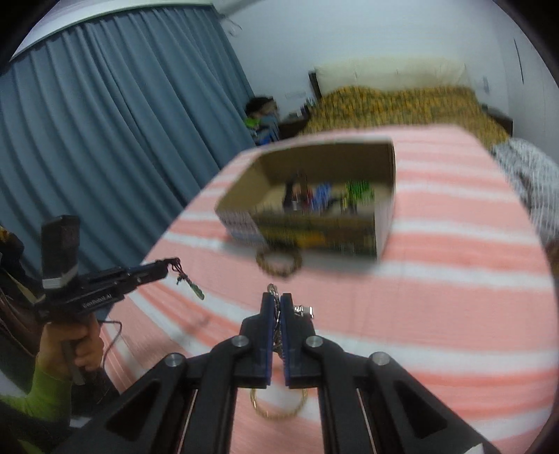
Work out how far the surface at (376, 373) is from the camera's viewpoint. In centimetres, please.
6.1cm.
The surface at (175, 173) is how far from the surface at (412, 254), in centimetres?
161.7cm.
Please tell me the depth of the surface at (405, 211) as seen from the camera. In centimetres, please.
30.9cm.
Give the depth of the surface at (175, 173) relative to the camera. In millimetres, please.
1452mm.
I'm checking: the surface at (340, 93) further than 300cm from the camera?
No.
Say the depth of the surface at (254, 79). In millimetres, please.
2110mm.
